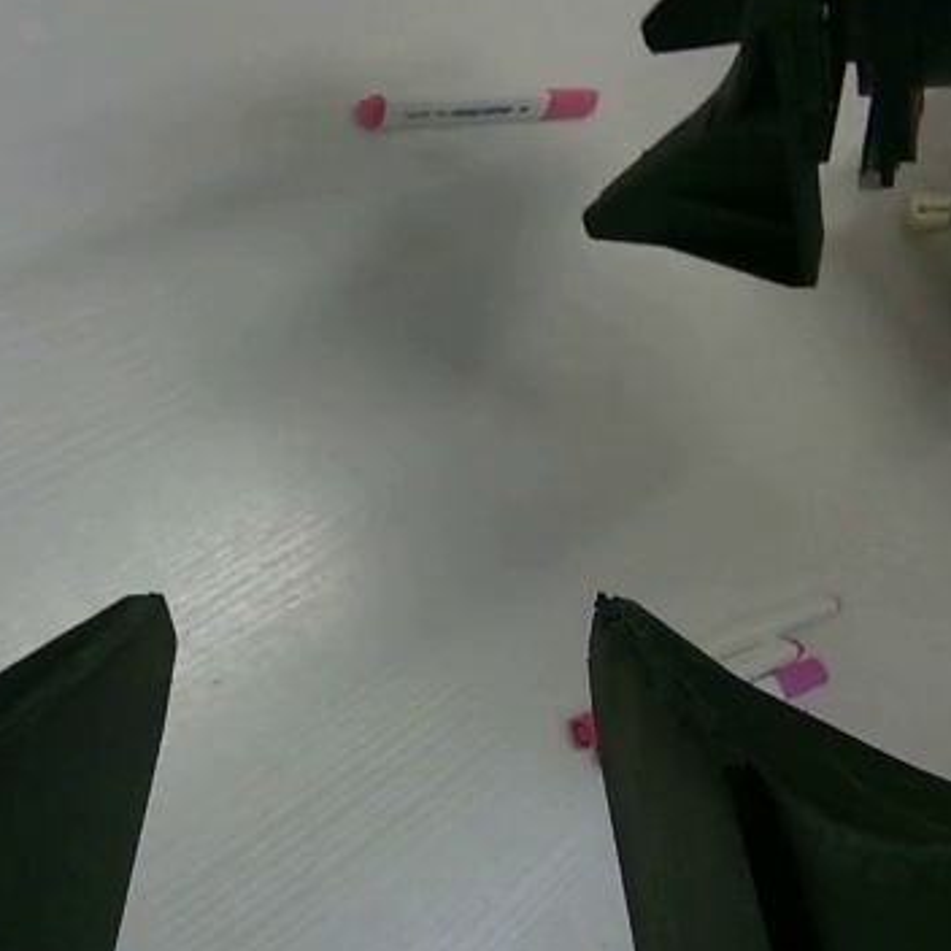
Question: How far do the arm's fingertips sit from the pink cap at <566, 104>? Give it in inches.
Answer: 15 inches

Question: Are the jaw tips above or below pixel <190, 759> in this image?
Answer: above

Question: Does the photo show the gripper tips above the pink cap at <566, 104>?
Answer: no

